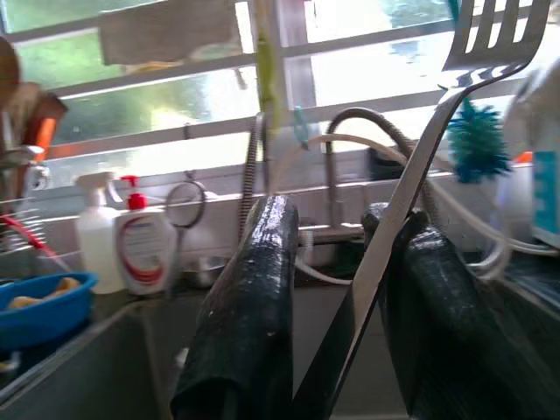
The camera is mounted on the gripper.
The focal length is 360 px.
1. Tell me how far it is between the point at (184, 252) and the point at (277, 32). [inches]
Roughly 15.2 inches
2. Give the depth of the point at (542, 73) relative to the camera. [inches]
Roughly 15.9 inches
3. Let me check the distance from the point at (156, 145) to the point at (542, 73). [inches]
Roughly 22.5 inches
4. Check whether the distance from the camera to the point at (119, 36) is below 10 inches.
No
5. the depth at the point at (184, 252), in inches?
Roughly 22.5 inches
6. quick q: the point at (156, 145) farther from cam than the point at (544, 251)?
Yes
